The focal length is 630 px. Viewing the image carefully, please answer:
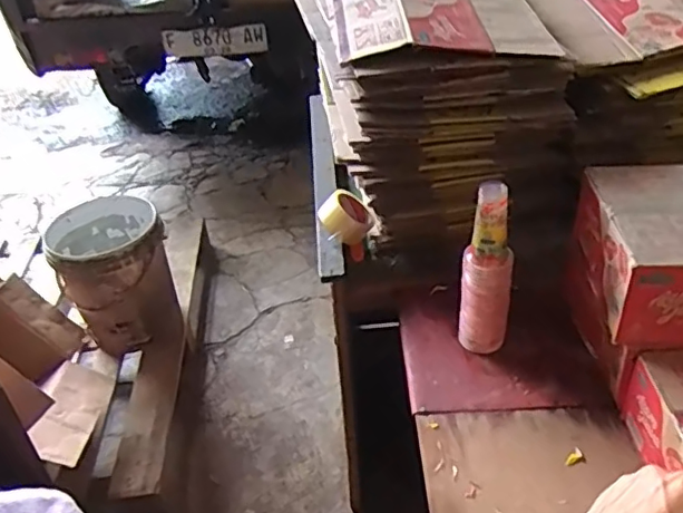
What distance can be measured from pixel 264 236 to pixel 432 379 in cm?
152.6

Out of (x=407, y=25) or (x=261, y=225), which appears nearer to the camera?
(x=407, y=25)

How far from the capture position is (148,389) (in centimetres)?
165.4

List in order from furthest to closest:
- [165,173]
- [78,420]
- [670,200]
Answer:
[165,173], [78,420], [670,200]

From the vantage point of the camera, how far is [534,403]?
3.041 feet

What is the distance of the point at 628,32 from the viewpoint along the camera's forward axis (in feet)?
3.55

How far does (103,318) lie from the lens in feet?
5.40

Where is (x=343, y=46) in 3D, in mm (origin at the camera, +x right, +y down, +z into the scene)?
(4, -333, 1005)

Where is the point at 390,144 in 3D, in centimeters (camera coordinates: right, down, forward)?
(8.1, -18.4, 103.7)

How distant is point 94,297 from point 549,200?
3.688ft

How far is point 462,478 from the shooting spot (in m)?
0.84

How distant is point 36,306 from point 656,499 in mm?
1433

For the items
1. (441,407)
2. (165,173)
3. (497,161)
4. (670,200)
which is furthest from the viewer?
(165,173)

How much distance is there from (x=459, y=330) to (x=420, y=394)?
0.13 meters

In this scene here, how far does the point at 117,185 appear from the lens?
9.036 feet

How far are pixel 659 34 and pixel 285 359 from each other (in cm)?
130.8

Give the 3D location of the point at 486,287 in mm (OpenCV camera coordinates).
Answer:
(216, 46, 940)

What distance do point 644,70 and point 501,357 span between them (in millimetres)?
524

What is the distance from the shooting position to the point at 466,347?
1.01m

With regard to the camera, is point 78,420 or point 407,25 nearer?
point 407,25

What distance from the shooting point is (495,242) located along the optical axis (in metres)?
0.90

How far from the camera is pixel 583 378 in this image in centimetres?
94.9

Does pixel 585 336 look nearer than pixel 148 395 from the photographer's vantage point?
Yes
